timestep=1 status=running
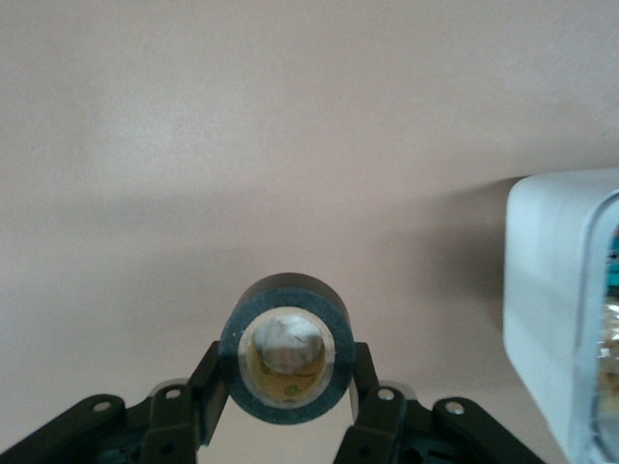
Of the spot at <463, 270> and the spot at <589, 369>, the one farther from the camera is the spot at <463, 270>.
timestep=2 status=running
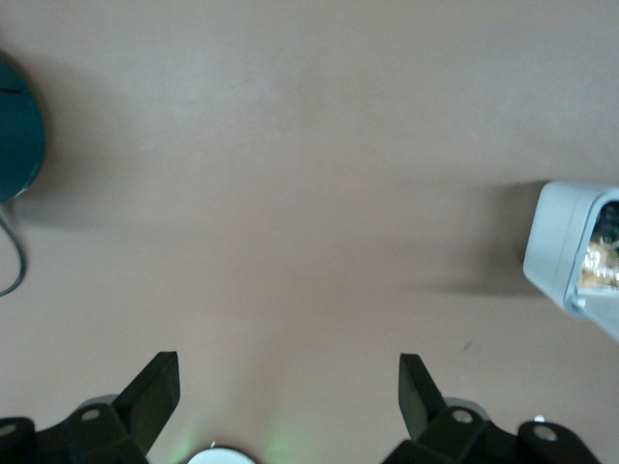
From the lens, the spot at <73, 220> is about 22.5 inches away.
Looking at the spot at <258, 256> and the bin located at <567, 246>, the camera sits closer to the bin located at <567, 246>.
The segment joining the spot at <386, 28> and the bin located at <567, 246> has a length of 13.4 inches.
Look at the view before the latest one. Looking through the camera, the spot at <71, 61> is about 11.6 inches away.
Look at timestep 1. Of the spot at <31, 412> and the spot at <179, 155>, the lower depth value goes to the spot at <179, 155>.
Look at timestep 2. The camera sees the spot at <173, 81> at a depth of 19.9 inches.
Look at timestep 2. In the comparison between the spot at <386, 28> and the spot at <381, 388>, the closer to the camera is the spot at <386, 28>.
